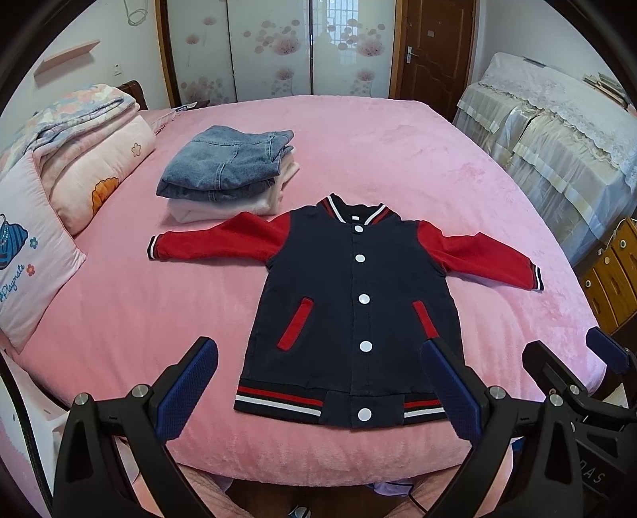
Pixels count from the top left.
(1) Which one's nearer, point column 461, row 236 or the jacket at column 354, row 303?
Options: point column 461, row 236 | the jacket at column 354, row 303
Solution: the jacket at column 354, row 303
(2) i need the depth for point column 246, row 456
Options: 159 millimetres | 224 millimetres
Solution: 224 millimetres
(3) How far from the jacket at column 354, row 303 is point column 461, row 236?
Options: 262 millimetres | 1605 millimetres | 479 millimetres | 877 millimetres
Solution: 262 millimetres
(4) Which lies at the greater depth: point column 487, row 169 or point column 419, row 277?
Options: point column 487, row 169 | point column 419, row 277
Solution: point column 487, row 169
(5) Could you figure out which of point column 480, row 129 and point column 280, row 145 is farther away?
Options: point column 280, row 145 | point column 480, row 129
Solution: point column 480, row 129
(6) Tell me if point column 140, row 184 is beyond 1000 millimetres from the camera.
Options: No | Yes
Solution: No
